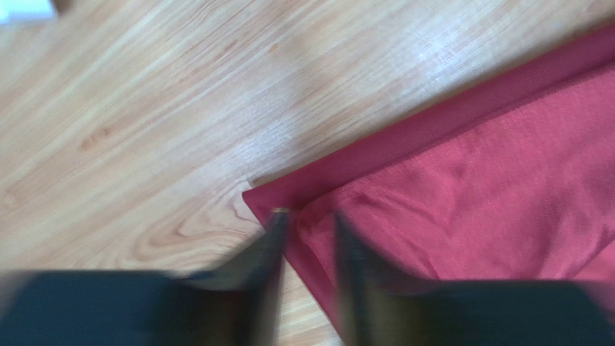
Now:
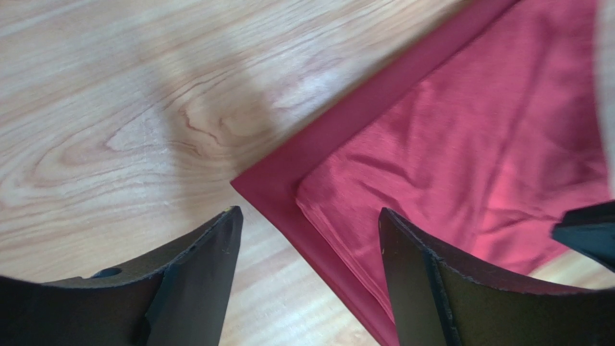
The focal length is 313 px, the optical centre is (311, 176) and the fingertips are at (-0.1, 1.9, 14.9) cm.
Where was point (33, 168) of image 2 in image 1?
[135, 247]
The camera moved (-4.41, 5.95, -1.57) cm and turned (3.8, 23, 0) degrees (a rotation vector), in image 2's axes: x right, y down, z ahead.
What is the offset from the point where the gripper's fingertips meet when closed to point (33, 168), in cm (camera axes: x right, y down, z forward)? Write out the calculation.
In image 1: (135, 247)
Lens distortion: small
Without the rotation = (135, 247) rotated by (-3.8, -23, 0) degrees = (-103, 306)
Disparity in y = 306 - 168 = 138 px
Pixels from centre = 306 - 176 = 130 px
Depth = (focal length * move down - pixels from centre * move ahead) / disparity = (313 * 5.95 - 130 * (-1.57)) / 138 = (1862.35 - (-204.1)) / 138 = 2066.45 / 138 = 15.0 cm
Right of the camera: about -13.5 cm
Down from the camera: about -0.4 cm
From the fingertips = (right, down, depth) - fingertips = (-13.5, -0.4, 15.0) - (-0.1, 1.9, 14.9) = (-13.4, -2.3, 0.1) cm
Between the fingers? no
